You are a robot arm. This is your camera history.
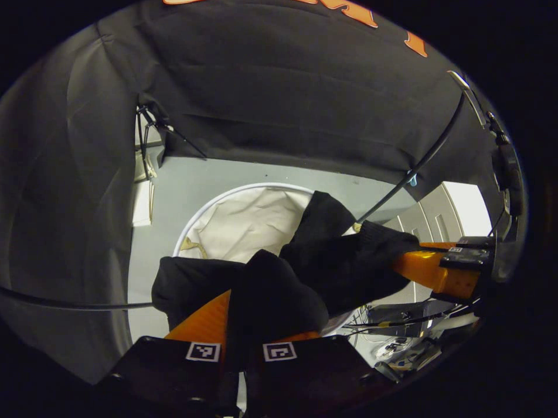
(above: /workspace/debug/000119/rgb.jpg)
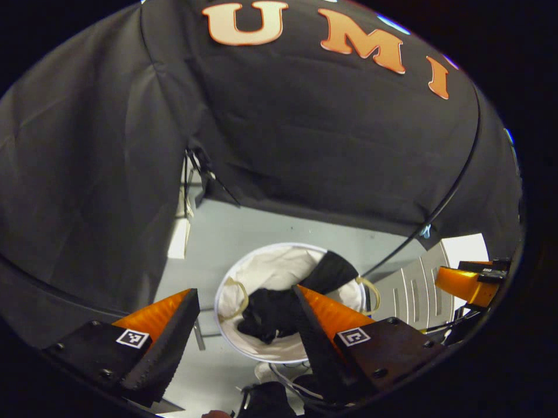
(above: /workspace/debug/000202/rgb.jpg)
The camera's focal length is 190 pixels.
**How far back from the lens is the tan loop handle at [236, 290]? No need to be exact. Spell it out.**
Forty-six centimetres

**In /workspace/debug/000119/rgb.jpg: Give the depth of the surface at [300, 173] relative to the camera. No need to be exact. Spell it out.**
One hundred eleven centimetres

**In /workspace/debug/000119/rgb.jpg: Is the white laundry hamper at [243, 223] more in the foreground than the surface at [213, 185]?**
Yes

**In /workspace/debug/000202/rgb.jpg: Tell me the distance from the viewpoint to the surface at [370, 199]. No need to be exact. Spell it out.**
One hundred five centimetres

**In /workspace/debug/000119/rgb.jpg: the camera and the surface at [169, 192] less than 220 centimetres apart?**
Yes

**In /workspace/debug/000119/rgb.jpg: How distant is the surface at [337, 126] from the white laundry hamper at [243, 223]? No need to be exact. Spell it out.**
Seventy-three centimetres

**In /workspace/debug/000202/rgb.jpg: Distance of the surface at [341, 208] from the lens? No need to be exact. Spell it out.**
One hundred sixteen centimetres

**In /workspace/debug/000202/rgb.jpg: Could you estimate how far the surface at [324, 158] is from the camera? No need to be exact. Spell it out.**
Ninety centimetres

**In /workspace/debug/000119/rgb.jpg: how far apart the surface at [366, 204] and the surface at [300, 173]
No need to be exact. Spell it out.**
Forty-eight centimetres

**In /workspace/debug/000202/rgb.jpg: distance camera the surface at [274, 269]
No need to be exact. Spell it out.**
Fifty-nine centimetres

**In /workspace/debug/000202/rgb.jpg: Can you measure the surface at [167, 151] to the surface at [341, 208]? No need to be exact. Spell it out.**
One hundred seven centimetres

